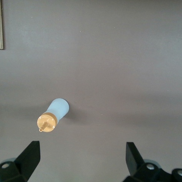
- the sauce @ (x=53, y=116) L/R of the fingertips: Left
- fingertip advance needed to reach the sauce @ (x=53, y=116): 25.3 centimetres
